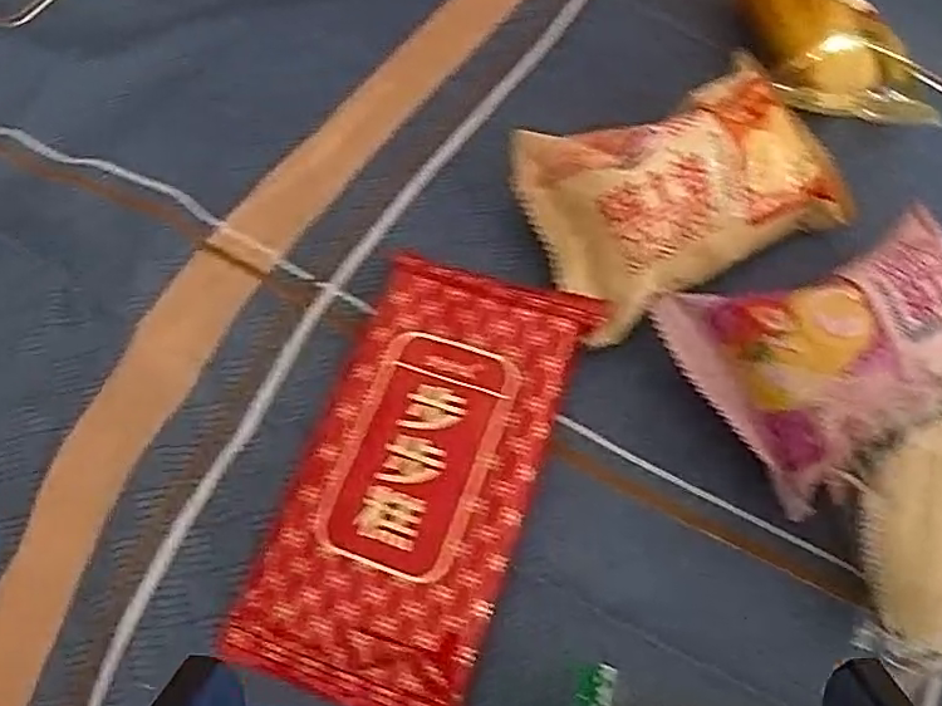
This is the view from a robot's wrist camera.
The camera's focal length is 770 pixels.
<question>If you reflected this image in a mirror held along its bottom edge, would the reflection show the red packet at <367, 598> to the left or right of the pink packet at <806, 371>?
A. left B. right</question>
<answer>A. left</answer>
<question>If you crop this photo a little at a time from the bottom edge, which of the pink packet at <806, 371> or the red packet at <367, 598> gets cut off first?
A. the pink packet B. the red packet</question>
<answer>B. the red packet</answer>
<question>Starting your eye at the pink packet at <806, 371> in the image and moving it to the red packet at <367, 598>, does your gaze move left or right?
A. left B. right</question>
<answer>A. left</answer>
